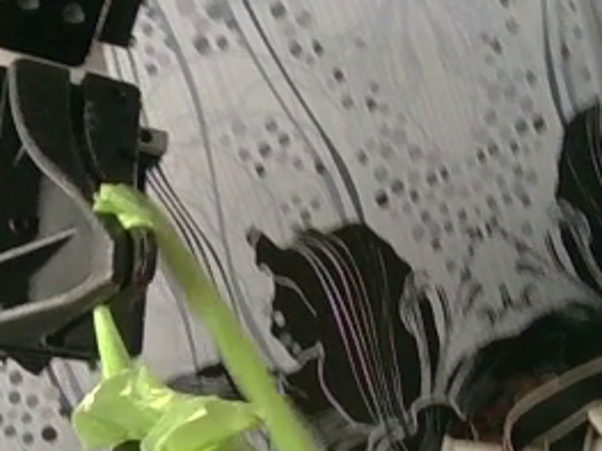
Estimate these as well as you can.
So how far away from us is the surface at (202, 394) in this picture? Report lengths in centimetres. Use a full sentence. The z-distance from the camera to the surface at (202, 394) is 86.6 centimetres.
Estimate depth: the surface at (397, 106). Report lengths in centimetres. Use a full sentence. The range from the camera to the surface at (397, 106) is 90.2 centimetres.
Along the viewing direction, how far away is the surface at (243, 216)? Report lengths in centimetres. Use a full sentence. The picture puts the surface at (243, 216) at a depth of 86.0 centimetres.
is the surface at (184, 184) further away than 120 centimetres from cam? Nope
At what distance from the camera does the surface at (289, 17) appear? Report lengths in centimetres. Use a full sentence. The surface at (289, 17) is at a depth of 85.2 centimetres.
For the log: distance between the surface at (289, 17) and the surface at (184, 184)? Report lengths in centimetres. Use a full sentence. The segment joining the surface at (289, 17) and the surface at (184, 184) has a length of 18.2 centimetres.
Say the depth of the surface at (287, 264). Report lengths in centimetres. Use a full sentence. The depth at the surface at (287, 264) is 88.2 centimetres.
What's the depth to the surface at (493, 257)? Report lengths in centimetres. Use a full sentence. The surface at (493, 257) is at a depth of 96.3 centimetres.
